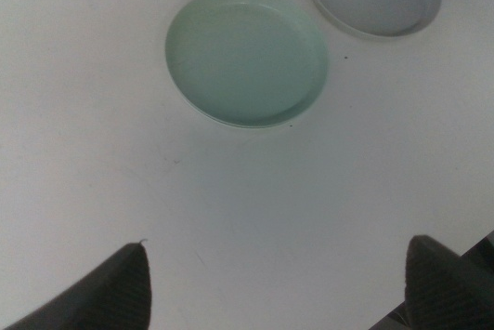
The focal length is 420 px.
<question>The green bowl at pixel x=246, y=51 — left of the gripper or not?</question>
<answer>yes</answer>
<question>What's the camera depth reading for the green bowl?</question>
<answer>49.0 cm</answer>
<question>Relative to the claw's center line in the wrist camera, how far up or down is the green bowl?</question>
<answer>up by 1.0 cm</answer>
